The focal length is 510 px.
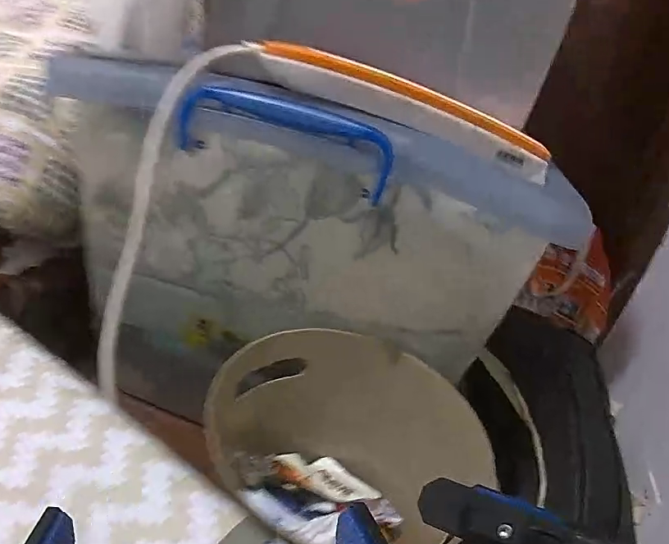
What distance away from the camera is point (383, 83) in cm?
32.7

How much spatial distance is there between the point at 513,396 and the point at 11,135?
74.2cm

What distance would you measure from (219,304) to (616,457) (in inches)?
28.12

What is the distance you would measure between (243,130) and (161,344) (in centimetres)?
25.7

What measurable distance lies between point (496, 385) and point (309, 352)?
0.46 m

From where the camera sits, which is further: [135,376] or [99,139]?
[135,376]

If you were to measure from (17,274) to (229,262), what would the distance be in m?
0.25

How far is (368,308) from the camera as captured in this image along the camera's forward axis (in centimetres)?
41.5

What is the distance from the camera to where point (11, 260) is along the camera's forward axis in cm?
49.8

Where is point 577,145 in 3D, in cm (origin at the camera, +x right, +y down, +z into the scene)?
(57.3, -31.7, 105.6)

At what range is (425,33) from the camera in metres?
0.38

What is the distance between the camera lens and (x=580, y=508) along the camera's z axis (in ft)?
1.94

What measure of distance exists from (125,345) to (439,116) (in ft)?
1.28

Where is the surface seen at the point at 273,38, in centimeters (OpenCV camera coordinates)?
(-4.0, -20.2, 40.1)

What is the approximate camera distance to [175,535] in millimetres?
217

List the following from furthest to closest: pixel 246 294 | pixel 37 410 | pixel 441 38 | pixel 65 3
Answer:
pixel 65 3 > pixel 246 294 > pixel 441 38 > pixel 37 410

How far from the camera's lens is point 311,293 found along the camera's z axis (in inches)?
16.43

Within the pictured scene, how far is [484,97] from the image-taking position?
15.76 inches

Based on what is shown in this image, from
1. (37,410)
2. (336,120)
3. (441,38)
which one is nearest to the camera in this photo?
(37,410)

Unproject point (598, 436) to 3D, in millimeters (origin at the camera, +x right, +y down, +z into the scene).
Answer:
(463, 240, 743)

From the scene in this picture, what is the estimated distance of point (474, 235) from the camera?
37.3cm

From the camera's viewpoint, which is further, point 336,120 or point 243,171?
point 243,171

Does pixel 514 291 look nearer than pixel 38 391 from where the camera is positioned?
No
